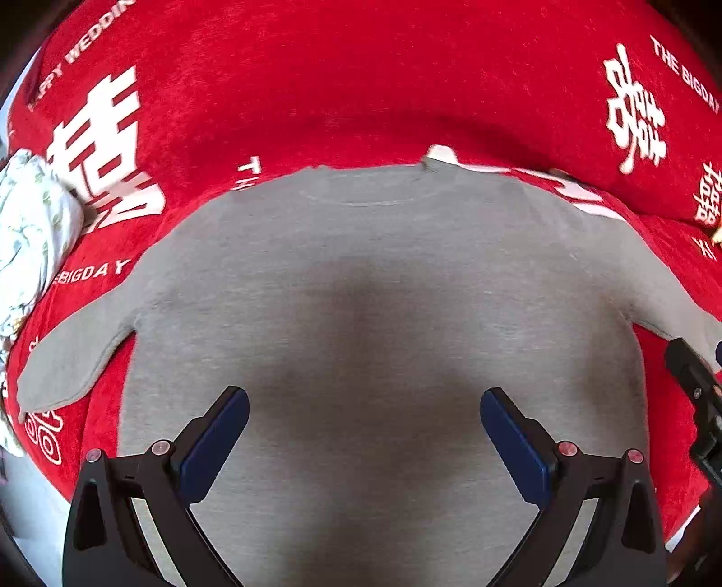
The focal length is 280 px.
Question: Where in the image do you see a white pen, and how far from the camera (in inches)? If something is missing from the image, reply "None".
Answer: None

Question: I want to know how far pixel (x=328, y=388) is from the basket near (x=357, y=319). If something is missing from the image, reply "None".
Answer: None

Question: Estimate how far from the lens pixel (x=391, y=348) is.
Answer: About 6.5 inches.

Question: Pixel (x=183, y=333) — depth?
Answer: Maybe 6.9 inches.

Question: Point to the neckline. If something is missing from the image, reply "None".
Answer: (x=375, y=194)

